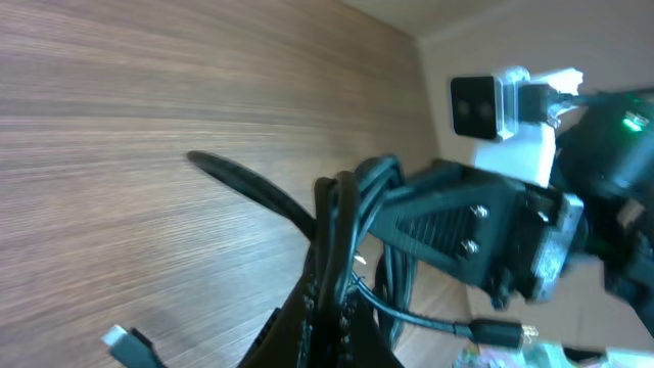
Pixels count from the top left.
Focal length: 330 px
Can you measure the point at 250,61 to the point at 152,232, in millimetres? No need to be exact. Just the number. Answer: 249
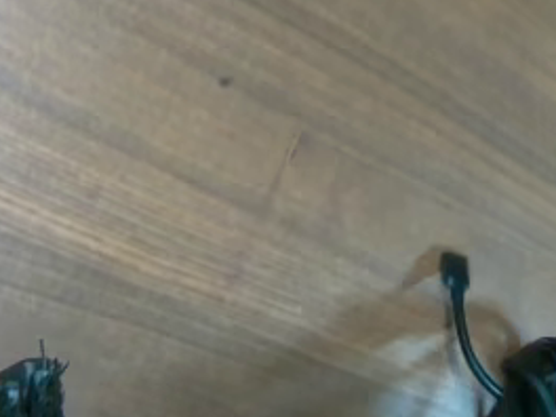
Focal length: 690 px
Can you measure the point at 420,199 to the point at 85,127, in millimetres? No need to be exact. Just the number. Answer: 180
